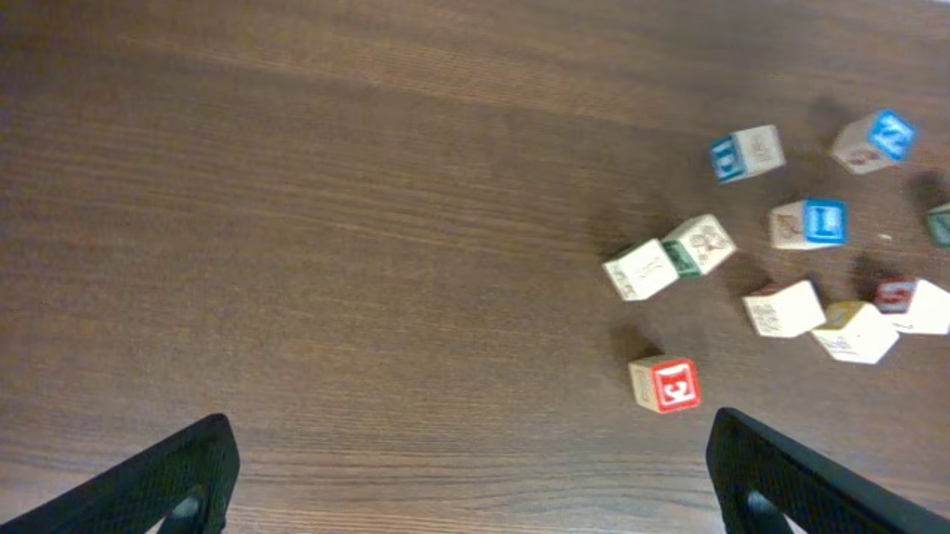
> right or left: where does the red-faced cube near x=664, y=376 have to go to get to the butterfly cube near x=876, y=140?
right
> The butterfly cube near x=876, y=140 doesn't move. Which direction in the frame, up or down, does the red-faced cube near x=664, y=376 have to travel to reach it?
up
